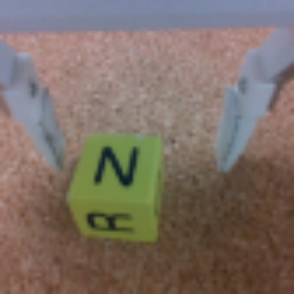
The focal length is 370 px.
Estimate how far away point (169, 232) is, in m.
0.168
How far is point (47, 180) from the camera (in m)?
0.192
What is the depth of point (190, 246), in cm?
16.3
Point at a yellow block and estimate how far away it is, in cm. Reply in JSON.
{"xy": [117, 187], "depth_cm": 14.5}
